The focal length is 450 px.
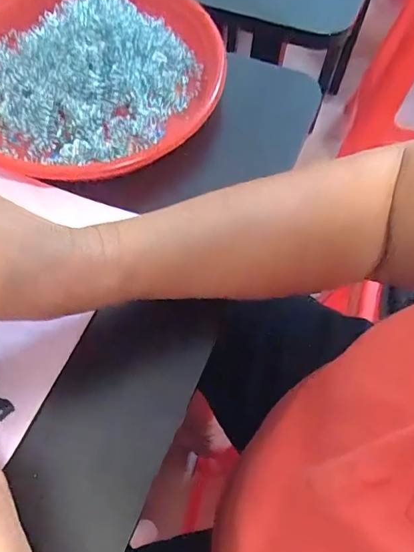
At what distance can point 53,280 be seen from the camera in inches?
9.16

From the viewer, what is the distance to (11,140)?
1.300ft

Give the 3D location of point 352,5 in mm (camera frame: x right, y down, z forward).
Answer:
(237, -430, 920)

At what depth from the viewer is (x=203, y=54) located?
0.451m

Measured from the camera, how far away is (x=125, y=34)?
418 mm

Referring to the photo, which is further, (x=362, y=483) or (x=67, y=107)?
(x=67, y=107)

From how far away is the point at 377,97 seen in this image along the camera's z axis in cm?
155.7

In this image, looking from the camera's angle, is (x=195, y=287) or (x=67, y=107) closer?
(x=195, y=287)

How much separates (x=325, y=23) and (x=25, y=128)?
733mm

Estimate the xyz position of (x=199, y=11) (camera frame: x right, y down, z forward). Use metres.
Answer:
(-0.011, -0.216, 0.453)

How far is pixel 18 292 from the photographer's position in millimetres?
224

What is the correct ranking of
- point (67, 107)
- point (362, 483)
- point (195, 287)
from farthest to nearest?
point (67, 107) > point (195, 287) > point (362, 483)

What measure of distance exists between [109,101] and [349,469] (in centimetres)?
34.6

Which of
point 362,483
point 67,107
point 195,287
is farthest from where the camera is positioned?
point 67,107

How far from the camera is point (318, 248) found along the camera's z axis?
31.1 cm

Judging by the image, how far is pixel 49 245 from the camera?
0.768ft

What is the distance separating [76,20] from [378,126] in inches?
56.60

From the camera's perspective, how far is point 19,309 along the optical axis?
0.745ft

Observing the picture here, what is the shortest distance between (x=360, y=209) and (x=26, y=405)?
25.4 centimetres

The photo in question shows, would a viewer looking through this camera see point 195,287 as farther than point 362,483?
Yes

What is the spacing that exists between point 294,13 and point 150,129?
2.110 feet

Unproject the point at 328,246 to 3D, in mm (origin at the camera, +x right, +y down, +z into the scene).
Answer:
(77, -12, 313)

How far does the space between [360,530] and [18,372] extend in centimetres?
23.1
